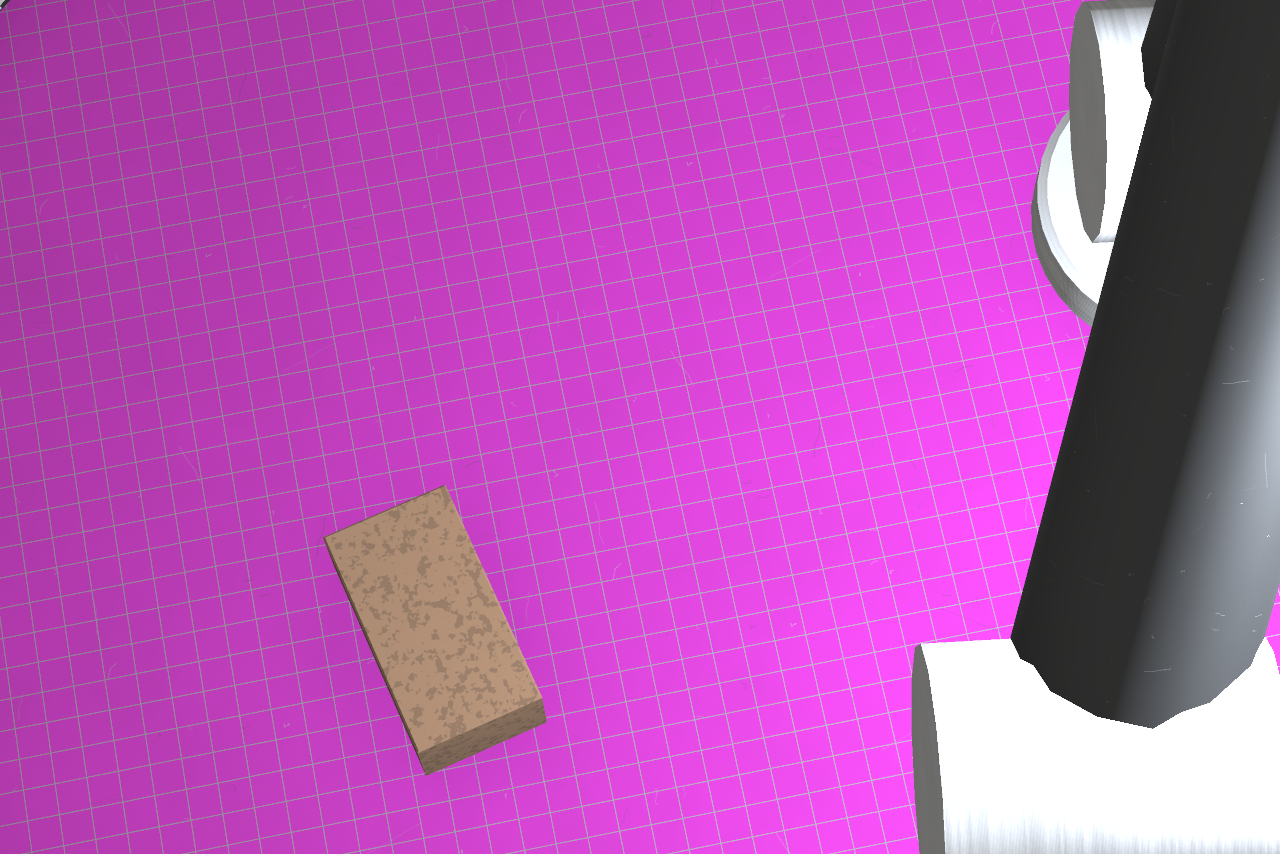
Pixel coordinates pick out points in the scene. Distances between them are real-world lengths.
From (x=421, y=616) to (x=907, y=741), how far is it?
21.5 centimetres

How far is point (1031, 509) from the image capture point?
1347mm

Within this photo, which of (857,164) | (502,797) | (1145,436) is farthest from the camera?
(857,164)

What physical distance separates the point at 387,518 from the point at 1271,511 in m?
0.474

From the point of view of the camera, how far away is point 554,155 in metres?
1.406

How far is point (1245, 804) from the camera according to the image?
3.075 ft

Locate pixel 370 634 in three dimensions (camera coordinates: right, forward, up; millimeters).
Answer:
(-113, 1287, -87)

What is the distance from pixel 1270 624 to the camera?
1.328m

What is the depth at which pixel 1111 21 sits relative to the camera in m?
1.249

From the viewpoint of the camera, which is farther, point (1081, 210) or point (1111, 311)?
point (1081, 210)

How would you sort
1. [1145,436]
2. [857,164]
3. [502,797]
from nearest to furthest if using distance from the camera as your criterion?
[1145,436]
[502,797]
[857,164]

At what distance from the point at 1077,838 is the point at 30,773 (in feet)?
1.795

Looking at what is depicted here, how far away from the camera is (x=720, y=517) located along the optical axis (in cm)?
134.8

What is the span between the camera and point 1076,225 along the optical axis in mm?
1353

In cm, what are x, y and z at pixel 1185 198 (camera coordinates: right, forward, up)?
(16.4, 92.2, 6.9)

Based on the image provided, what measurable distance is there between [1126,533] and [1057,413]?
42.8 cm

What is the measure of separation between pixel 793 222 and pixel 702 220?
4.1cm

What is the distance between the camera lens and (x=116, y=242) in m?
1.396

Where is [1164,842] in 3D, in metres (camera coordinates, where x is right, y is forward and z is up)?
(0.161, 0.938, -0.127)

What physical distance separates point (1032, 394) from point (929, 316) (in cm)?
5.8

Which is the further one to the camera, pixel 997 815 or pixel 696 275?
pixel 696 275

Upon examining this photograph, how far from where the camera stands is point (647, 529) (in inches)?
53.02

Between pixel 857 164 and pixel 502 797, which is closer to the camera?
pixel 502 797
